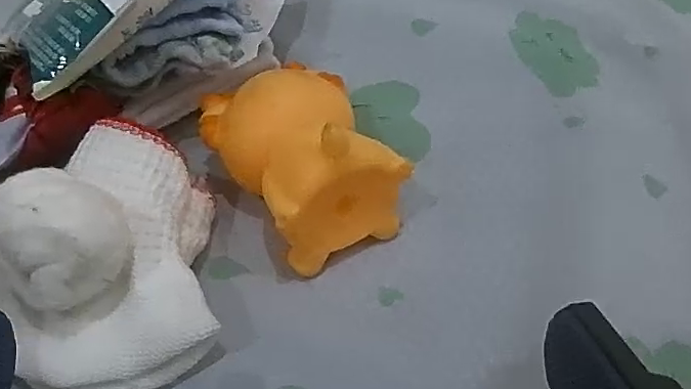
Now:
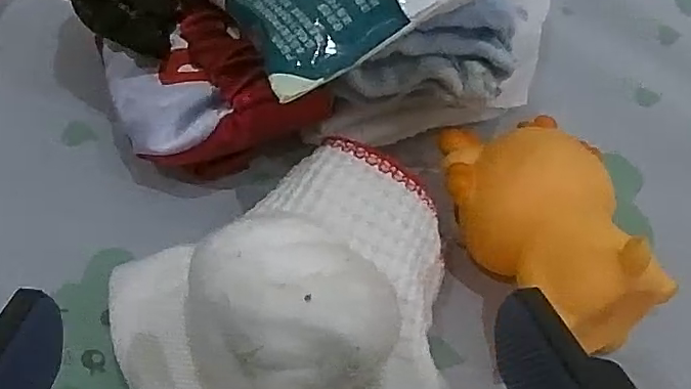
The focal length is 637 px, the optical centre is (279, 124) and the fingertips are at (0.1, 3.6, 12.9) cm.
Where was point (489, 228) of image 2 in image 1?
[238, 159]
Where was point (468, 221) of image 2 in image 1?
[225, 159]
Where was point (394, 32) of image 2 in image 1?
[102, 31]
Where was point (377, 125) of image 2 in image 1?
[157, 108]
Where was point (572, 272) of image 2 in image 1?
[295, 173]
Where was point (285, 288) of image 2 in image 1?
[22, 207]
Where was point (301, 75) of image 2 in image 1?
[51, 80]
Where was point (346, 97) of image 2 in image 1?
[116, 92]
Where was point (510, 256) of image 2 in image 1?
[257, 177]
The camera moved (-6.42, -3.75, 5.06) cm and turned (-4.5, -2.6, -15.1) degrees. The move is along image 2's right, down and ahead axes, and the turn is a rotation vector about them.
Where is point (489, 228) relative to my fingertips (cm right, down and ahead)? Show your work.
In image 1: (238, 159)
Lens distortion: small
With the camera's turn undone = (238, 159) rotated by (4.5, 2.6, 15.1) degrees = (266, 101)
Shift in x = 266 - 489 = -223 px
Pixels from centre = 266 - 279 = -13 px
Depth = (focal length * move right - pixels from centre * move ahead) / shift = (637 * (-6.42) - (-13) * 5.06) / (-223) = (-4089.54 - (-65.78)) / (-223) = -4023.76 / (-223) = 18.0 cm
Right of the camera ~ 6.3 cm
Down from the camera ~ 3.1 cm
From the fingertips = (right, down, depth) - fingertips = (6.3, 3.1, 18.0) - (0.1, 3.6, 12.9) = (6.2, -0.5, 5.1) cm
Would the fingertips close on that exact spot? no
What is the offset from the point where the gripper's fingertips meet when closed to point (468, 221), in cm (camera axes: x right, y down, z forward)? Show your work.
In image 1: (225, 159)
Lens distortion: small
With the camera's turn undone = (225, 159) rotated by (4.5, 2.6, 15.1) degrees = (253, 98)
Shift in x = 253 - 468 = -215 px
Pixels from centre = 253 - 279 = -26 px
Depth = (focal length * move right - pixels from centre * move ahead) / shift = (637 * (-6.42) - (-26) * 5.06) / (-215) = (-4089.54 - (-131.56)) / (-215) = -3957.98 / (-215) = 18.4 cm
Right of the camera ~ 5.7 cm
Down from the camera ~ 2.9 cm
From the fingertips = (right, down, depth) - fingertips = (5.7, 2.9, 18.4) - (0.1, 3.6, 12.9) = (5.6, -0.7, 5.5) cm
Would the fingertips close on that exact spot? no
